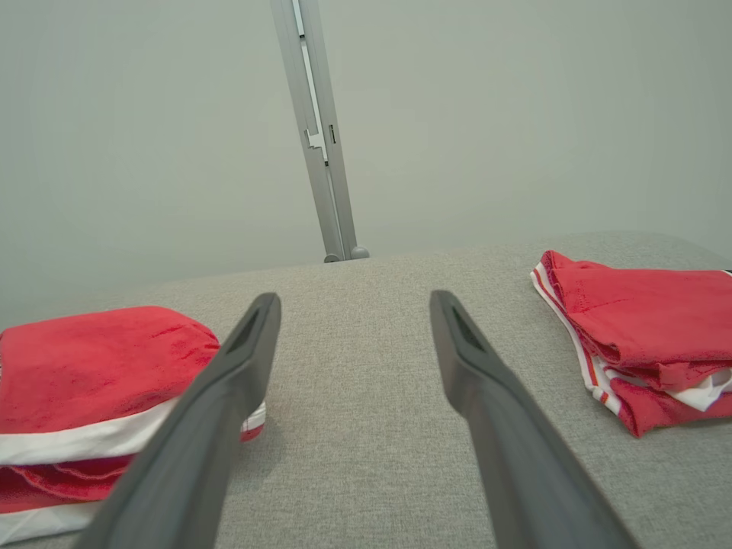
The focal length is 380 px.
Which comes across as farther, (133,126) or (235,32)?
(133,126)

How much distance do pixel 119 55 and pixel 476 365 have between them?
2.822 ft

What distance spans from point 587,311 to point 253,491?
10.47 inches

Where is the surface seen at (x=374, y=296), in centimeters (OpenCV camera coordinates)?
(0.9, 2.3, 38.4)

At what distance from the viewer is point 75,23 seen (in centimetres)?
63.0

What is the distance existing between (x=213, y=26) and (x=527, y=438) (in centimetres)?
79.4

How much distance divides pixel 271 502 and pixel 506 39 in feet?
2.446

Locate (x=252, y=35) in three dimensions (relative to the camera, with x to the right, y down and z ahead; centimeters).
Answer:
(-19.9, -42.2, 64.4)

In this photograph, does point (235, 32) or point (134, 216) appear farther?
point (134, 216)

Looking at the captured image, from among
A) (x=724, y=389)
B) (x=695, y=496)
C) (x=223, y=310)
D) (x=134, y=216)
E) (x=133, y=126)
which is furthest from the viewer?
(x=134, y=216)

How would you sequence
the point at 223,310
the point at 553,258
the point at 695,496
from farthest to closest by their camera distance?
the point at 223,310 → the point at 553,258 → the point at 695,496

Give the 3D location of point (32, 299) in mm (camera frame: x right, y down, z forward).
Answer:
(-860, 65, 898)

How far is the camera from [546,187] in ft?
2.483

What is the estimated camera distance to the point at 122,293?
499 millimetres

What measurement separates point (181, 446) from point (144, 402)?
0.584 ft

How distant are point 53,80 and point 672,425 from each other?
1.015 m

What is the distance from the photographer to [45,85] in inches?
26.59

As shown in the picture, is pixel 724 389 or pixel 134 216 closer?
pixel 724 389

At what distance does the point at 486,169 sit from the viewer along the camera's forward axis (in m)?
0.745

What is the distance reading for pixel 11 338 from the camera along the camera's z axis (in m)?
0.240

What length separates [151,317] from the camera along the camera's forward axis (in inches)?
9.68

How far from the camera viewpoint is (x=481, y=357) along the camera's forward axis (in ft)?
0.279

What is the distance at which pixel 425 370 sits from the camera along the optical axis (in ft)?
0.934
